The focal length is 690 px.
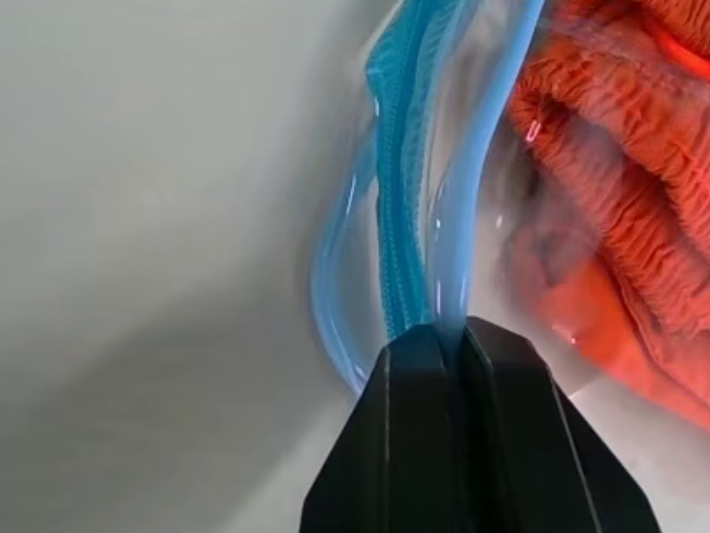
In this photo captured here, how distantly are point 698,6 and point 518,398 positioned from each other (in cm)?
8.7

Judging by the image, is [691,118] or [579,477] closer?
[579,477]

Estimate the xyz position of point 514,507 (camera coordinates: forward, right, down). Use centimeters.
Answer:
(6.1, 1.4, 2.1)

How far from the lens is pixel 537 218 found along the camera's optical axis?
12.9 centimetres

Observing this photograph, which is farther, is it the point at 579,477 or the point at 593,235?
the point at 593,235

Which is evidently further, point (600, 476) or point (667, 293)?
point (667, 293)

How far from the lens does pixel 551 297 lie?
0.132 m

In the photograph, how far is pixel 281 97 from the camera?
122mm

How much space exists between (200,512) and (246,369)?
0.023 metres

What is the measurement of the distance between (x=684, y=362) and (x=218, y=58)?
10.2 cm

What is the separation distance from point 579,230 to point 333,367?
5.0cm

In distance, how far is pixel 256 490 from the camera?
0.110 metres

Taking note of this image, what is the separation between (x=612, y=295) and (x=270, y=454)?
0.223 feet

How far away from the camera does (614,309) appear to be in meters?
0.128

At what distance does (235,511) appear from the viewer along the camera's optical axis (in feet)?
0.354

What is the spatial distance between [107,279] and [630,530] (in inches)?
3.09

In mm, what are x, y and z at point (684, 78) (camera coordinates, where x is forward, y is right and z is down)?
(116, 56, -32)

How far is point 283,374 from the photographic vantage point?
4.52 inches

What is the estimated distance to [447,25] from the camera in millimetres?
112

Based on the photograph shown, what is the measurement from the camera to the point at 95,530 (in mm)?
98

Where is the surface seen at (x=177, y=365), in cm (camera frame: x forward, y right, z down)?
(10.7, -2.7, 1.5)
